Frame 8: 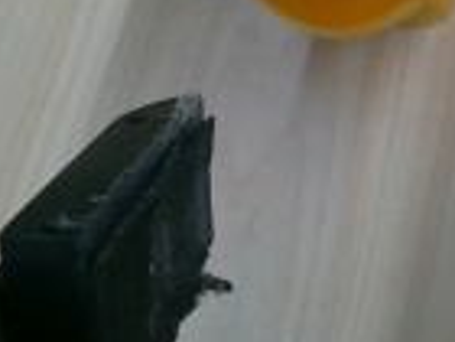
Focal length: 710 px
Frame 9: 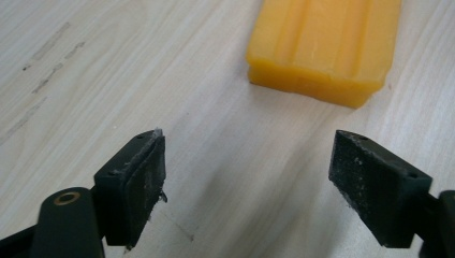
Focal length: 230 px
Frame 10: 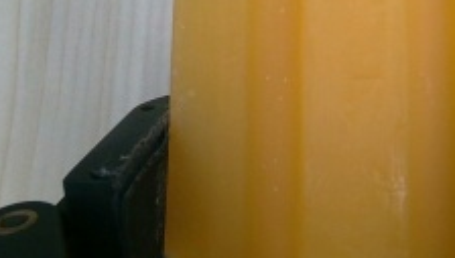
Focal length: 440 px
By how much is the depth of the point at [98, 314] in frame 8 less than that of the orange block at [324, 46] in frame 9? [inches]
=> 1.8 inches.
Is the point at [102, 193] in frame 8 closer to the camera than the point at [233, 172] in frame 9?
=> Yes.
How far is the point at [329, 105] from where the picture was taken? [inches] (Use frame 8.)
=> 8.2 inches.
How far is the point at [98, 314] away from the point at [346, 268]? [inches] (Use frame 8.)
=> 5.3 inches.
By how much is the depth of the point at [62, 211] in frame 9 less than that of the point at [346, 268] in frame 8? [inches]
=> 5.6 inches.
